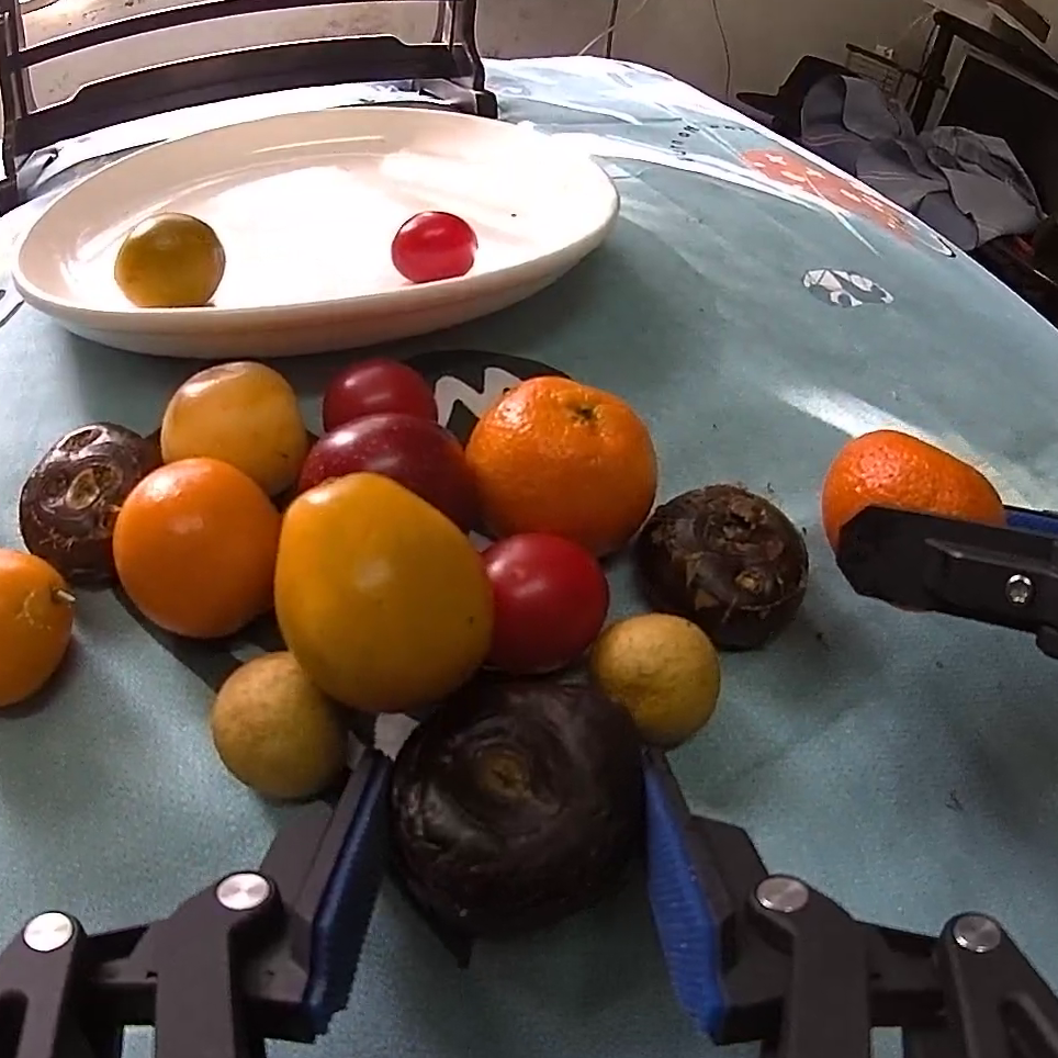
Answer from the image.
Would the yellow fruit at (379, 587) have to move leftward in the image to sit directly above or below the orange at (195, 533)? yes
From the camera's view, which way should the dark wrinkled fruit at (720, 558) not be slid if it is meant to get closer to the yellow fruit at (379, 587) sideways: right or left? right
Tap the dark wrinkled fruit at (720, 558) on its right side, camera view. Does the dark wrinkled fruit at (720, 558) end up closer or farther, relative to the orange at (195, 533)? closer
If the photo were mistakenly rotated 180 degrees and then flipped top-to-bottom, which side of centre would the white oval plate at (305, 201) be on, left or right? right
